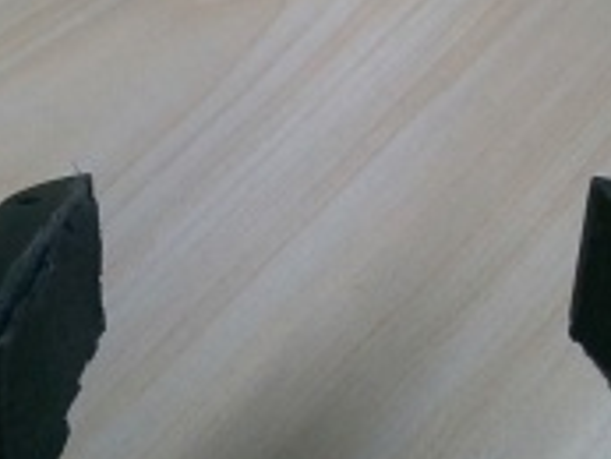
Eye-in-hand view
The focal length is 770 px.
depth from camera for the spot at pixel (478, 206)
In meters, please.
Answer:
roughly 0.173 m
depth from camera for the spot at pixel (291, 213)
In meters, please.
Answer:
roughly 0.167 m
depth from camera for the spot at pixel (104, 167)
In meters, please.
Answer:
roughly 0.167 m
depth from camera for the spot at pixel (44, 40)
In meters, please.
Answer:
roughly 0.181 m
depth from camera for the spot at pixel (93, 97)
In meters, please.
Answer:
roughly 0.175 m
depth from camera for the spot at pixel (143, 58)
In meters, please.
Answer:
roughly 0.181 m
